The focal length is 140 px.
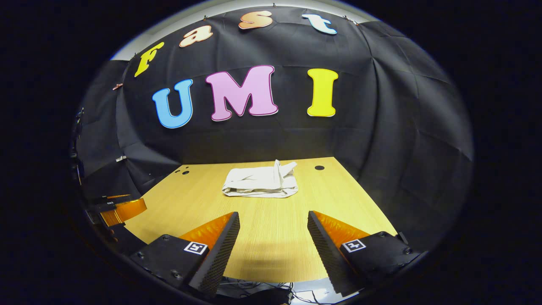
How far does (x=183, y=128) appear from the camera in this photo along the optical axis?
0.70 meters

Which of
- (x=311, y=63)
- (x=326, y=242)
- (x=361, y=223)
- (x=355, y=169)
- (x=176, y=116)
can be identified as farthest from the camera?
(x=355, y=169)

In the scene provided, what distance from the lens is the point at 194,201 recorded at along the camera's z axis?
518 millimetres

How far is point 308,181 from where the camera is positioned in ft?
2.04

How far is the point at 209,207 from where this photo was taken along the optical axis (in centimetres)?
48.2

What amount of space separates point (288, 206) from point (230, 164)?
0.54 m

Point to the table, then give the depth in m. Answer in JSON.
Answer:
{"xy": [271, 237], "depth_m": 0.343}

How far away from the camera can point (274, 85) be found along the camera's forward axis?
0.60m

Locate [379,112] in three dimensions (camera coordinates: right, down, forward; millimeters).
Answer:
(645, -293, 586)

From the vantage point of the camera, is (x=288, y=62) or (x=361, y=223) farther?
(x=288, y=62)

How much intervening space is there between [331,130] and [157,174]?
1342 mm

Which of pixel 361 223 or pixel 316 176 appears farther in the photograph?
pixel 316 176

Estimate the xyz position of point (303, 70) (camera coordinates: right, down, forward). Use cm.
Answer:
(16.2, -49.1, 54.3)

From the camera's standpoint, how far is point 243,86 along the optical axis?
1.924ft

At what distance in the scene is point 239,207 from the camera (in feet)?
1.59

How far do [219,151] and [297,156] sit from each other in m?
0.49

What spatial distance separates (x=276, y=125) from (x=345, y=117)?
41.2 centimetres

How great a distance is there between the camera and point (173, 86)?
0.53 metres
